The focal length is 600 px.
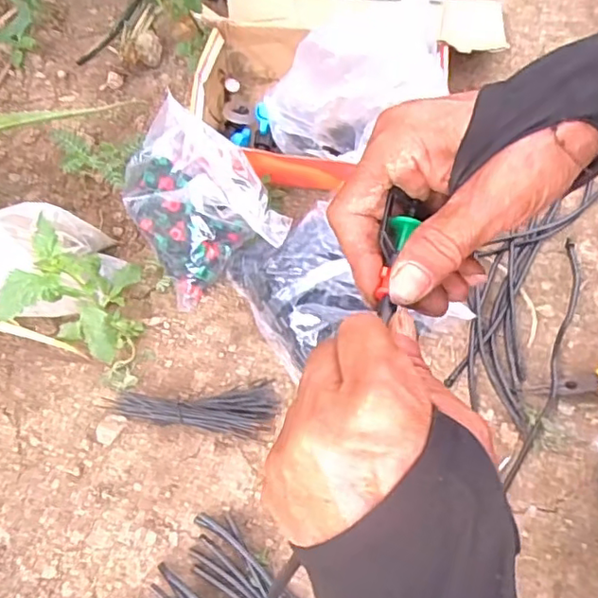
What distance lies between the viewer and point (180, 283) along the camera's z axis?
2.287 ft

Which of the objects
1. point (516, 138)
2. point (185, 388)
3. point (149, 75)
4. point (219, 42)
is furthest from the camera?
point (149, 75)

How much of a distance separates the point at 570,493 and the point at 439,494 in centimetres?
46.1

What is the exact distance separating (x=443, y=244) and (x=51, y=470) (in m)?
0.513

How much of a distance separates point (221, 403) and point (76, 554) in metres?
0.192

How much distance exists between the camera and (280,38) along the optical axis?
74.5 cm

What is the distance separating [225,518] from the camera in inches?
22.36

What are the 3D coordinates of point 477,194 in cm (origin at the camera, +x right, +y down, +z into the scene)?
(7.0, -4.1, 23.6)

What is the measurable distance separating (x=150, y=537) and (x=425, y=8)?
76.4 centimetres

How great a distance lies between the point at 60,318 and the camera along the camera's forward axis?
2.227ft

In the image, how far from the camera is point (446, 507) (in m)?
0.192

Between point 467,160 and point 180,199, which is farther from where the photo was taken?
point 180,199

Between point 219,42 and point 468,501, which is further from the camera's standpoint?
point 219,42

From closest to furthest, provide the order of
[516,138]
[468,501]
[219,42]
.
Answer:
[468,501]
[516,138]
[219,42]

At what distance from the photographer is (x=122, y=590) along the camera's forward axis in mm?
541

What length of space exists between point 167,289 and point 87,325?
0.387ft

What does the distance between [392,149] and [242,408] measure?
42.0 centimetres

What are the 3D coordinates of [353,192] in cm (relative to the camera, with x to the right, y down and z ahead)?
(2.3, -4.5, 25.3)

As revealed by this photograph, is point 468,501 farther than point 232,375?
No

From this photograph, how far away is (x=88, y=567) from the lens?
552 mm

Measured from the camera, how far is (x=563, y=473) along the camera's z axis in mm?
592

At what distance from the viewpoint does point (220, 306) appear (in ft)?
2.250

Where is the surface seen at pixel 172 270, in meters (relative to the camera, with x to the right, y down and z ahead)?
(-0.145, -0.033, 0.689)
